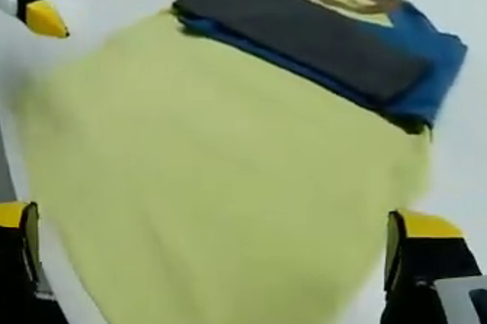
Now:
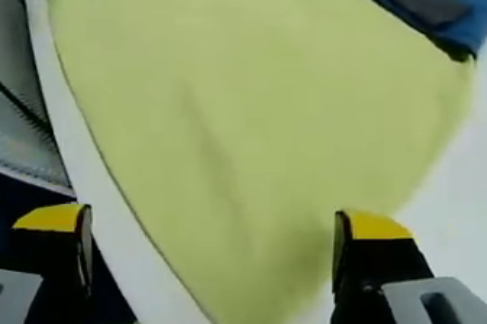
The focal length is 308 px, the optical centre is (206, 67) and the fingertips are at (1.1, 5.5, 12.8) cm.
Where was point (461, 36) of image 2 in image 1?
[416, 106]
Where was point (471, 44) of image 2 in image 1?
[427, 112]
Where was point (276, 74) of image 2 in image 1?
[223, 187]
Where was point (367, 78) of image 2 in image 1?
[313, 177]
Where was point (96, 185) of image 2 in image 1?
[73, 295]
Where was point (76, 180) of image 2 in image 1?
[53, 287]
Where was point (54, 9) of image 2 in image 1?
[22, 131]
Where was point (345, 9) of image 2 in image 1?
[295, 100]
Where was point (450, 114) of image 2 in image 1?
[406, 191]
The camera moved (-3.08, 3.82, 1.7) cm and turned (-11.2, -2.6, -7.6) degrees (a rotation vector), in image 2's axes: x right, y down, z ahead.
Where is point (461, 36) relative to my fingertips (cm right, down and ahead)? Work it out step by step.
In image 1: (416, 106)
Lens distortion: too large to triangulate
Depth ~ 18.4 cm
Right of the camera ~ 20.5 cm
Down from the camera ~ -2.5 cm
From the fingertips = (right, down, depth) - fingertips = (20.5, -2.5, 18.4) - (1.1, 5.5, 12.8) = (19.4, -8.0, 5.6) cm
Would closing now pinch that exact spot? no
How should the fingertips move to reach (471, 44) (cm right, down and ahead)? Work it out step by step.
In image 1: (427, 112)
Lens distortion: too large to triangulate
Depth ~ 17.5 cm
Right of the camera ~ 20.8 cm
Down from the camera ~ -1.9 cm
From the fingertips = (right, down, depth) - fingertips = (20.8, -1.9, 17.5) - (1.1, 5.5, 12.8) = (19.7, -7.4, 4.7) cm
Would closing now pinch that exact spot? no
